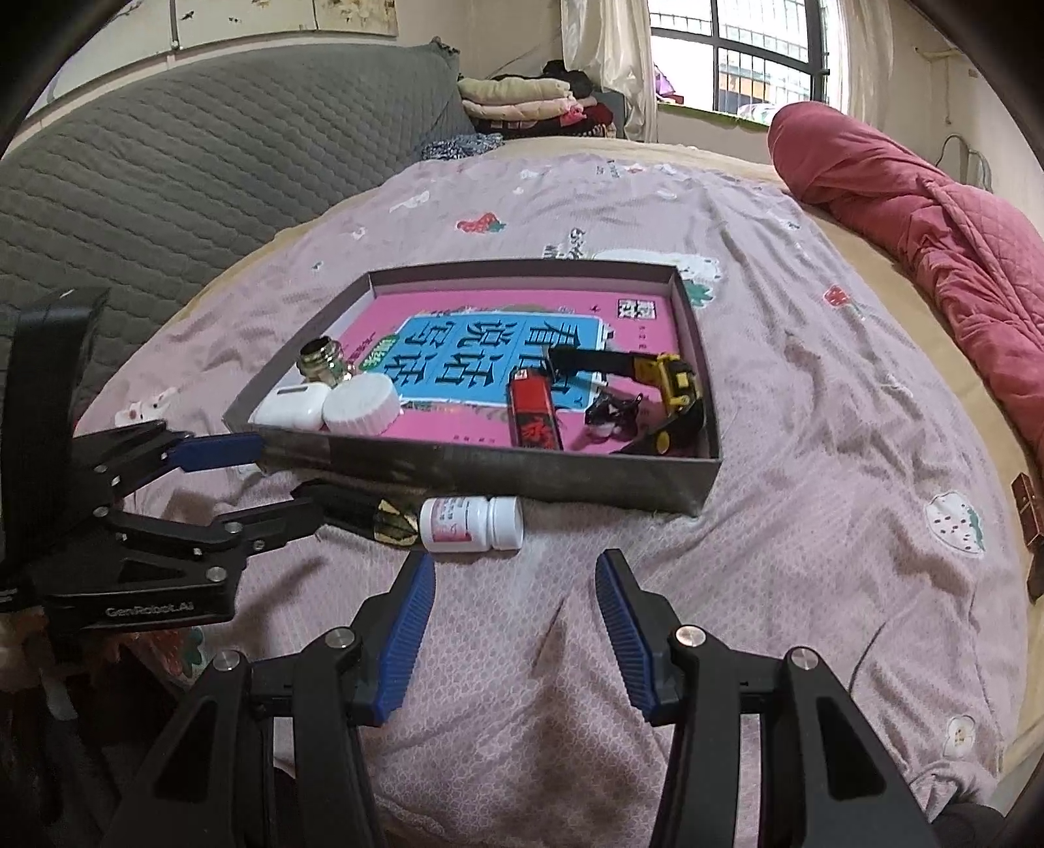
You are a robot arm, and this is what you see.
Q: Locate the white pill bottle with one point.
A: (x=474, y=524)
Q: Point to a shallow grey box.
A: (x=496, y=473)
